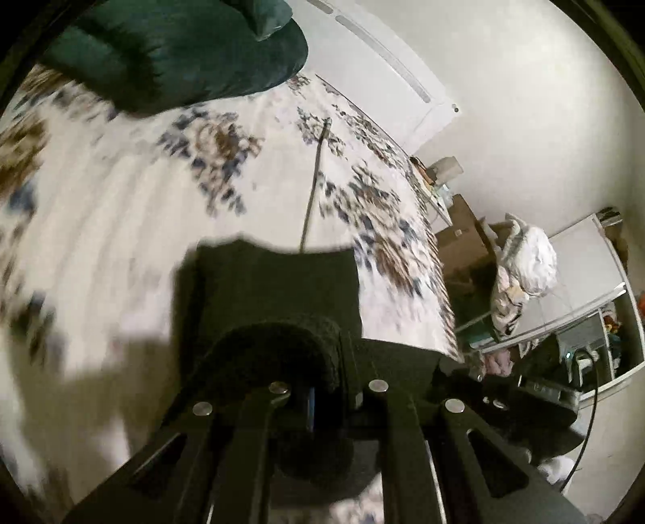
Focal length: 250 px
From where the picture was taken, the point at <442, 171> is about 1410 mm away.
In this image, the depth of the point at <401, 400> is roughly 67 mm.
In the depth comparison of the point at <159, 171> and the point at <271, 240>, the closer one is the point at <159, 171>.
